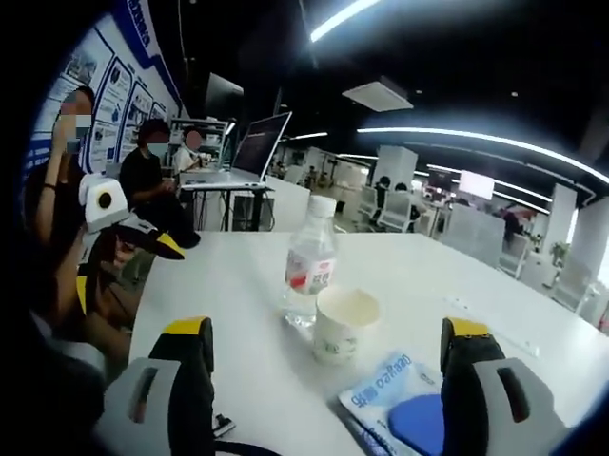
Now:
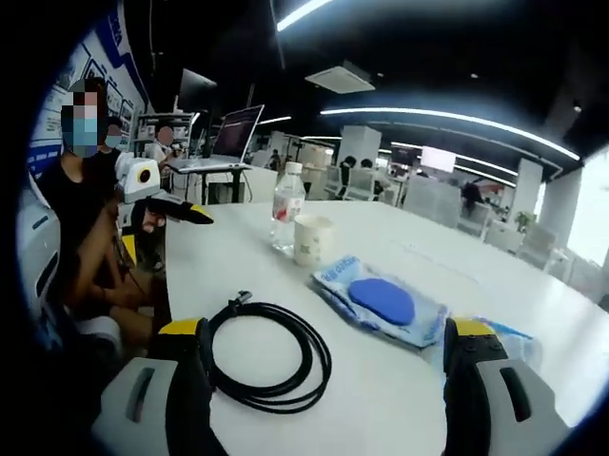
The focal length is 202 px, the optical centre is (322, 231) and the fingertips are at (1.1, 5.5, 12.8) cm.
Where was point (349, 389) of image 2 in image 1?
out of view
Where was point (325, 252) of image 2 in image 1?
[363, 350]
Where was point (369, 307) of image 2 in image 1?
[415, 446]
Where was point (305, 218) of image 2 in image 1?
[336, 292]
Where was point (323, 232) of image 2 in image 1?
[361, 330]
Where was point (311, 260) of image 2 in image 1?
[339, 360]
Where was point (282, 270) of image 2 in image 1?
[293, 365]
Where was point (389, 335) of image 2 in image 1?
out of view
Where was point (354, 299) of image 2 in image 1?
[396, 434]
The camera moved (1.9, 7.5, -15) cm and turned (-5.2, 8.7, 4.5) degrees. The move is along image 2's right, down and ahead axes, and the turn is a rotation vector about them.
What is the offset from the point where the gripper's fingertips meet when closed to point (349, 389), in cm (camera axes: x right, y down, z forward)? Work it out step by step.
Match in image 1: out of view, so can't triangulate
Estimated depth ~ 15.2 cm
Right of the camera ~ 2.6 cm
Down from the camera ~ 15.4 cm
Offset = (right, down, depth) - fingertips = (2.6, 15.4, 15.2) - (1.1, 5.5, 12.8) = (1.5, 9.9, 2.4) cm
If I closed now, would that point be between the fingertips? no
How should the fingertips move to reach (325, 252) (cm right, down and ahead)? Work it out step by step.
Match in image 1: (363, 350)
Lens distortion: too large to triangulate
Estimated depth ~ 36.8 cm
Right of the camera = (x - centre x) * depth / focal length = (325 - 322) * 36.8 / 202 = 0.5 cm
Down from the camera = (y - centre y) * depth / focal length = (252 - 231) * 36.8 / 202 = 3.8 cm
Offset = (right, down, depth) - fingertips = (0.5, 3.8, 36.8) - (1.1, 5.5, 12.8) = (-0.6, -1.7, 24.0) cm
If I closed now, would that point be between the fingertips? no
